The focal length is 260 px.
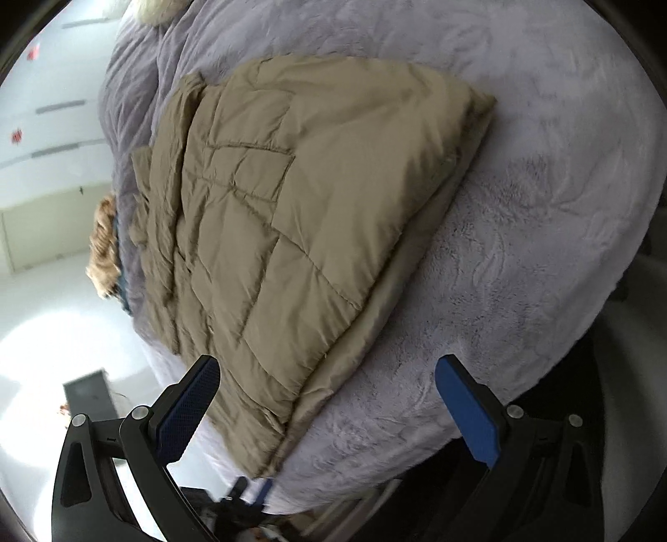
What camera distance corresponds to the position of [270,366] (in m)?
0.179

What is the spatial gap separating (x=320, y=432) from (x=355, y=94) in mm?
250

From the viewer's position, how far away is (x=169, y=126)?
10.29 inches

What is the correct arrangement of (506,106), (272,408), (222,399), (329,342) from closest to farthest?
(506,106)
(329,342)
(272,408)
(222,399)

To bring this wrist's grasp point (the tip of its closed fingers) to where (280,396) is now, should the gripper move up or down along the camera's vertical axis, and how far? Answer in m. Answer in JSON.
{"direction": "down", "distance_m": 0.052}

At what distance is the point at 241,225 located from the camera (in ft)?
0.590

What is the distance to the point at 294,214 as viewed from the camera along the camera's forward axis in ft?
0.465

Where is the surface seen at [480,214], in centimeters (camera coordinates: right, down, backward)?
(6.7, -3.1, -9.5)

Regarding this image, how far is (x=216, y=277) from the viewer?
223 mm

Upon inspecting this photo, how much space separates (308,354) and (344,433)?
0.089 meters

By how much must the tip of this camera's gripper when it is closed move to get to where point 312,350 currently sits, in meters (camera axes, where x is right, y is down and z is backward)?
(-0.010, 0.003, -0.020)

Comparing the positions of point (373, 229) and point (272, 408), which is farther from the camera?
point (272, 408)

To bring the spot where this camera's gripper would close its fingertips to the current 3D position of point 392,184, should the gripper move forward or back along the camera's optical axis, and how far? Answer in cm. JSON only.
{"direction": "back", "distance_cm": 3.4}

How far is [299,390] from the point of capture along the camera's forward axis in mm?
175

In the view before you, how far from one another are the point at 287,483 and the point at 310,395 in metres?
0.255

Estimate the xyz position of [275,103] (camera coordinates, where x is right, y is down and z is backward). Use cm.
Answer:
(-3.7, -12.9, -14.6)

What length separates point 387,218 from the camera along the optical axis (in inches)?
3.92

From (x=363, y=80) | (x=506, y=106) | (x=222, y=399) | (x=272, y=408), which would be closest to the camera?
(x=506, y=106)

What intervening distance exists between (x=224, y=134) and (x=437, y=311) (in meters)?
0.225

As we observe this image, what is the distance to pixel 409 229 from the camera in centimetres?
10.6

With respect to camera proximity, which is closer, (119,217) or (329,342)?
(329,342)

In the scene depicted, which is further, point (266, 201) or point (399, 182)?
point (266, 201)

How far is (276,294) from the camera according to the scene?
6.32 inches

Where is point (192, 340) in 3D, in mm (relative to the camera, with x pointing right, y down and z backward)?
(-195, 80, -326)

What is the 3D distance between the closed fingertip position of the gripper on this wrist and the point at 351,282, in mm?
40

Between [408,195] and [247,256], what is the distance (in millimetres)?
125

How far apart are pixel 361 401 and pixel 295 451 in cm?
14.8
